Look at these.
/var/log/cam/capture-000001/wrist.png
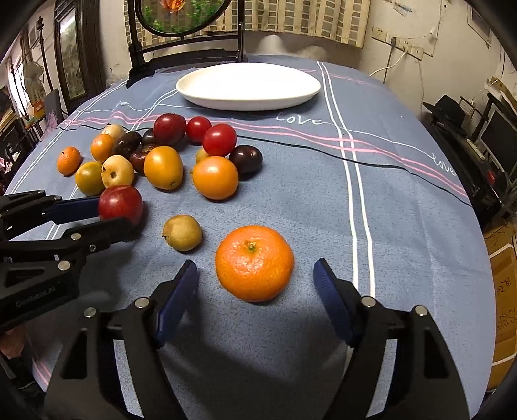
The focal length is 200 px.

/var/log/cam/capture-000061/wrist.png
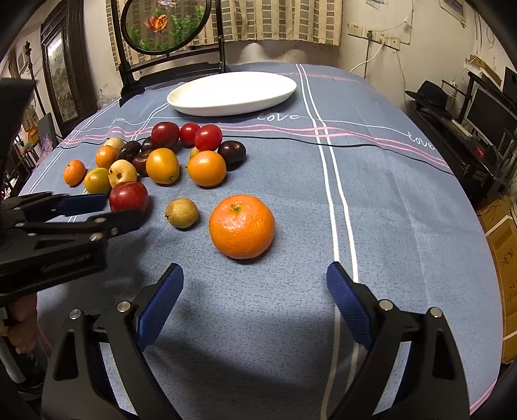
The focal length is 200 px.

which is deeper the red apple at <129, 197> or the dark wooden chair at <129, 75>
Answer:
The dark wooden chair, it's more distant.
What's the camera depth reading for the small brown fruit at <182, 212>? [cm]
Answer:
14.9 cm, roughly.
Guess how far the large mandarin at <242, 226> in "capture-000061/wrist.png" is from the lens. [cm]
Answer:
Close to 12.2 cm.
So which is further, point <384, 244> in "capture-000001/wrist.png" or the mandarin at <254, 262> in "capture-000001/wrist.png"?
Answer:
Point <384, 244> in "capture-000001/wrist.png" is deeper.
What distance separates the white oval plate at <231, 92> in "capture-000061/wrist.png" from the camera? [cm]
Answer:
It's about 37.4 cm away.
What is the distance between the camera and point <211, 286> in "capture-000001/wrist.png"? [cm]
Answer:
About 12.1 cm from the camera.
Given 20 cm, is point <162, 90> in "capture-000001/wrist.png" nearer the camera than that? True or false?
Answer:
false
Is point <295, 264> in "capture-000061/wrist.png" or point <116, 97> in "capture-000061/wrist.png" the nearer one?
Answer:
Going with point <295, 264> in "capture-000061/wrist.png".
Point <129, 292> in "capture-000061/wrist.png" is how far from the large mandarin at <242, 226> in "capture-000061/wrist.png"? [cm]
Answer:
Best guess: 10.6 cm.
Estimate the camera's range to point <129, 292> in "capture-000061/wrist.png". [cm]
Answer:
12.4 cm or so.
